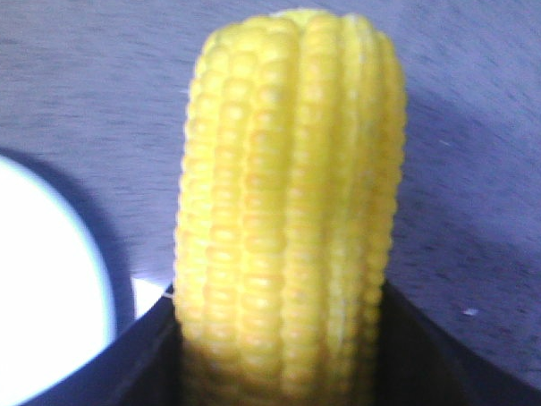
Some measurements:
Would the spot at pixel x=187, y=224 be farther from the viewpoint than the spot at pixel x=68, y=44? Format: JSON

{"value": false}

Would the spot at pixel x=442, y=251 be farther from the viewpoint than the spot at pixel x=365, y=305? Format: JSON

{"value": true}

Would the spot at pixel x=247, y=82 be farther from the viewpoint than the spot at pixel x=107, y=317? Format: JSON

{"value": false}

Using depth, how far is the spot at pixel x=192, y=158 from the spot at pixel x=68, y=44? Report lengths in mm. Format: JSON

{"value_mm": 195}

